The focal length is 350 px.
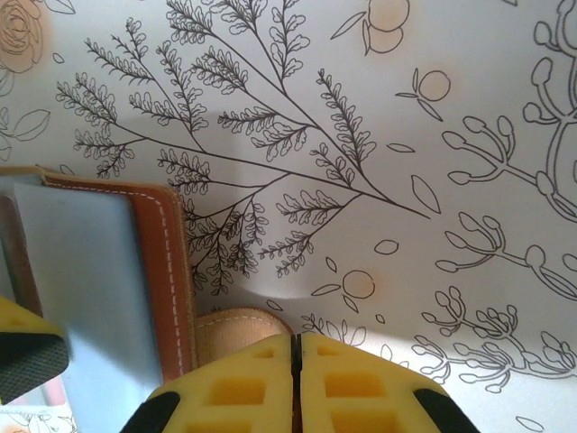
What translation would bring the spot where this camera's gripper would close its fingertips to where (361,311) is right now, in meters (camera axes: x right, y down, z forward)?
(0.019, -0.008, 0.008)

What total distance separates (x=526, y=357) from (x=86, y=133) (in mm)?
147

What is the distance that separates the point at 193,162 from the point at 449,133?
0.234ft

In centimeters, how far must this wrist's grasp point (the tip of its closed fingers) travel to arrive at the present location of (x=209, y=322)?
3.6

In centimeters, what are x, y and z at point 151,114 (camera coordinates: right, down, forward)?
(-4.3, -3.1, 10.7)

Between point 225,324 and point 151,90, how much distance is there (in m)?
0.076

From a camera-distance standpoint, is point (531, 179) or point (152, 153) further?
point (152, 153)

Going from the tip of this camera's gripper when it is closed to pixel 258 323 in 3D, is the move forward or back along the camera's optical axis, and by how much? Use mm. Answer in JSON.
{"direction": "forward", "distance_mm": 18}

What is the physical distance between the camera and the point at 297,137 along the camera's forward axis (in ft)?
0.311

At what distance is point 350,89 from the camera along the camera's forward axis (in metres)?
0.088

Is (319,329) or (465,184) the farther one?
(319,329)

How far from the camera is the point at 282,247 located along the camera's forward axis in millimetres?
105

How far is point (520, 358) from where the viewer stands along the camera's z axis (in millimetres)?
91

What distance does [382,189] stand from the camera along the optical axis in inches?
3.60

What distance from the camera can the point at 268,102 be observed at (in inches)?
3.74

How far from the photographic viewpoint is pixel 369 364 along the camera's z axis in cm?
7.2

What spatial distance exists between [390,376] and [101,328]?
8.3 cm

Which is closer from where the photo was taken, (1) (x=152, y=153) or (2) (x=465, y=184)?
(2) (x=465, y=184)

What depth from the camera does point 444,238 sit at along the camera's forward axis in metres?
0.090

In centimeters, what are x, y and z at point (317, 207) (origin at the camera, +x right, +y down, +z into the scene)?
(0.7, -0.3, 9.8)

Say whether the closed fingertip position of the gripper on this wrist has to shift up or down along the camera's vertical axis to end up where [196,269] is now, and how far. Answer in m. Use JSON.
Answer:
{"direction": "up", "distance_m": 0.018}

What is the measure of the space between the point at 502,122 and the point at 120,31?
0.107 meters

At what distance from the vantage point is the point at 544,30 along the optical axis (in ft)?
0.239

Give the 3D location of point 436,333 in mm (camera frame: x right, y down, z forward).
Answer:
(40, 32, 96)
